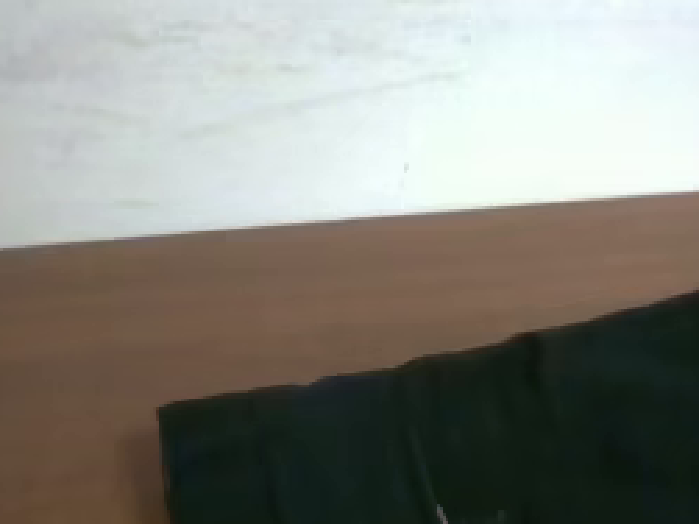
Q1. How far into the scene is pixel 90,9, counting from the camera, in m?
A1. 0.564 metres.

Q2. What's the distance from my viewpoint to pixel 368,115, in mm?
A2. 620 millimetres.

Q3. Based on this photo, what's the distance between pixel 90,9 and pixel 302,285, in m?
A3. 0.214 metres.

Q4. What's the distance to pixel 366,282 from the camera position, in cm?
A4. 55.8 centimetres.

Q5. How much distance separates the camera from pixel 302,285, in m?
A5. 0.556 metres.

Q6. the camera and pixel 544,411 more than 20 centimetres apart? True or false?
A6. True.

